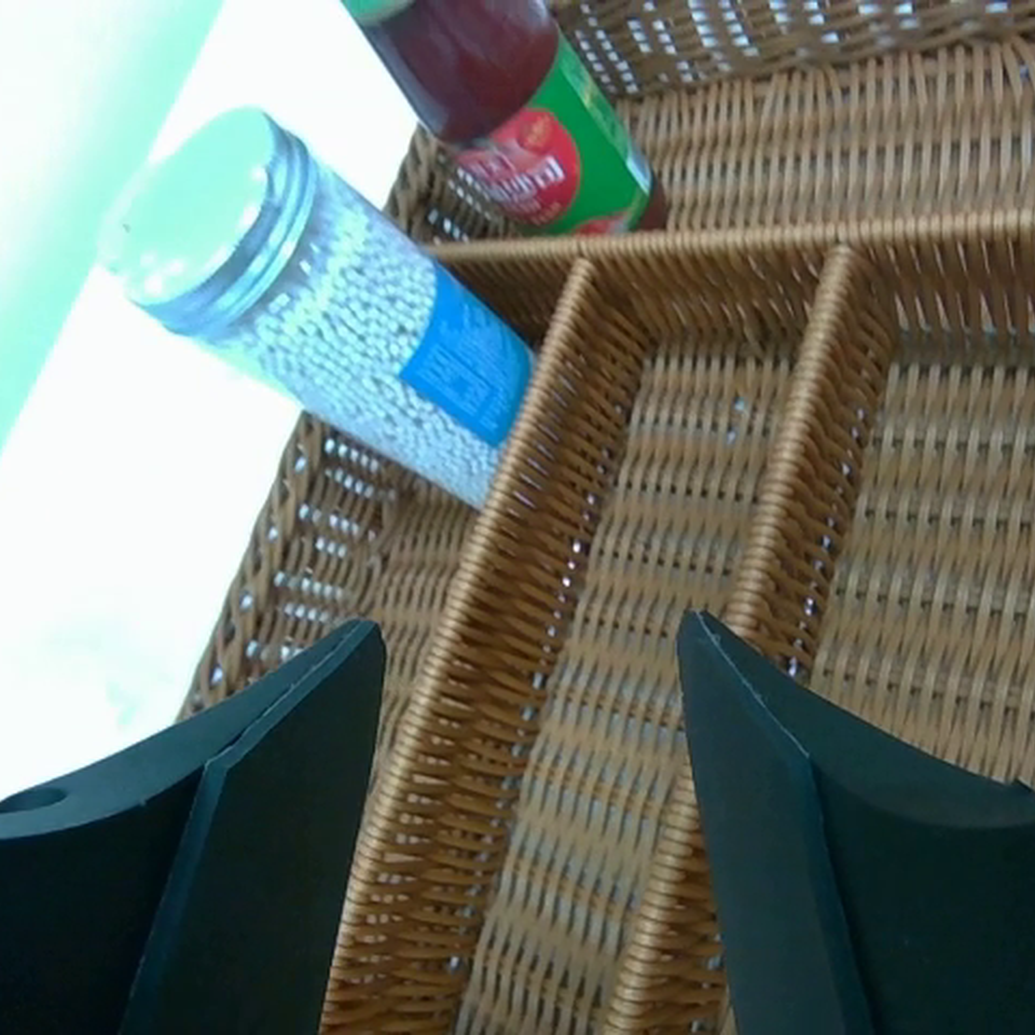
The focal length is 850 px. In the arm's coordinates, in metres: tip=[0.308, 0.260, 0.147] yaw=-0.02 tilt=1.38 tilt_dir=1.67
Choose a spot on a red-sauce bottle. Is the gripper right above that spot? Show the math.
Red-sauce bottle: at (490, 74)
Spot straight below the gripper: (765, 753)
Error right in the picture ≈ -0.022 m
Error up in the picture ≈ 0.185 m
Picture right, in the arm's axes = (cos(yaw), sin(yaw)) = (cos(-0.02), sin(-0.02)) = (1.000, -0.020)
Picture up, in the arm's axes = (-sin(yaw), cos(yaw)) = (0.020, 1.000)
Move = error right × picture right + error up × picture up = -0.022 × (1.000, -0.020) + 0.185 × (0.020, 1.000) = (-0.018, 0.185) m
New position = tip + move = (0.308, 0.260) + (-0.018, 0.185) = (0.290, 0.445) m
Length of the move = √((-0.018)² + 0.185²) = 0.186 m
Lined up (within 0.02 m)? 0.186 ≥ 0.02, so no
